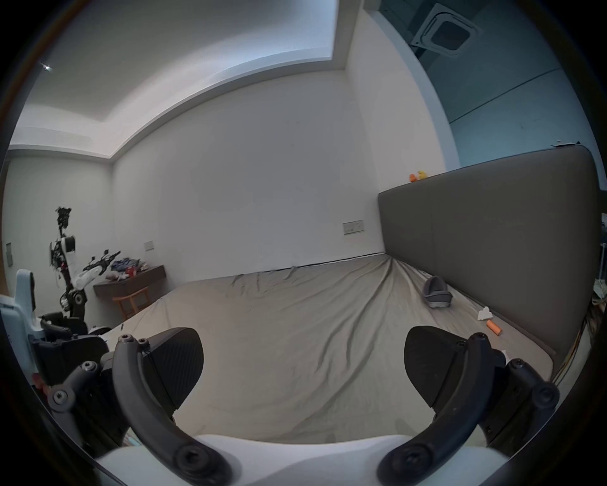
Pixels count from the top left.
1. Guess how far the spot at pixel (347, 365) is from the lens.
16.4 inches
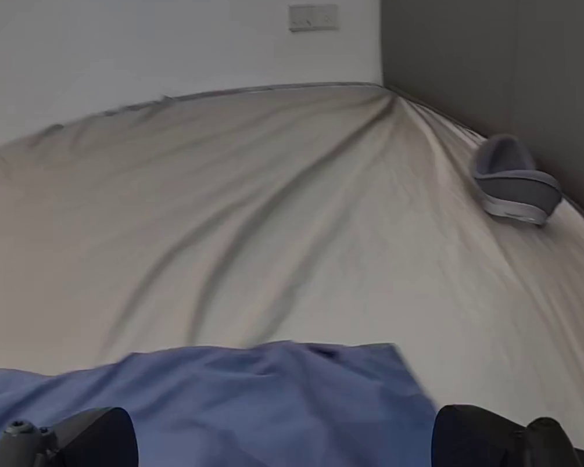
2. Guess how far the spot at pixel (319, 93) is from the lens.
38.4 inches
